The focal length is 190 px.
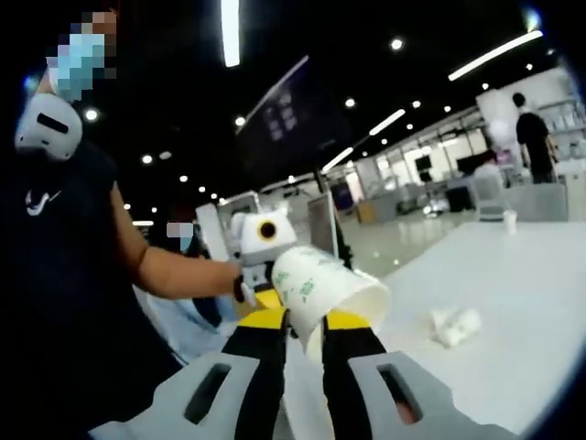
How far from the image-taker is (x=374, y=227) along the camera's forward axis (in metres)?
5.309

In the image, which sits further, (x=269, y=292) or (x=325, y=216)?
(x=325, y=216)

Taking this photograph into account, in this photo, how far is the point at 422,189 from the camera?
4.990m

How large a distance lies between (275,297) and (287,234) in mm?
110

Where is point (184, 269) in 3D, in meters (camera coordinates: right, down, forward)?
(-0.222, 0.086, 0.310)

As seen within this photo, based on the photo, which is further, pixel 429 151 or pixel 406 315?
pixel 429 151

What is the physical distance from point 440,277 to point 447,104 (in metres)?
5.305

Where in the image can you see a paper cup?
(324, 287)

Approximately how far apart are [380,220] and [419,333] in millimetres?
5253

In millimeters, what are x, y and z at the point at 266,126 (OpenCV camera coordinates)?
(-148, -400, 721)

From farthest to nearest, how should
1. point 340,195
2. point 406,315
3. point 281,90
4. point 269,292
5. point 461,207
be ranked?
point 340,195 > point 461,207 > point 281,90 > point 406,315 > point 269,292

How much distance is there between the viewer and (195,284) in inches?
12.12

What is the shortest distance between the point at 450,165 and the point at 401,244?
132.66 inches

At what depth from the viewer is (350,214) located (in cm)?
632.5

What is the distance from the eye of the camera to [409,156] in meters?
5.130

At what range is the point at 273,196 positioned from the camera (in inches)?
265.89

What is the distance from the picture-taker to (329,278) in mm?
129

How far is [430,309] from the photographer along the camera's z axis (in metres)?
0.414
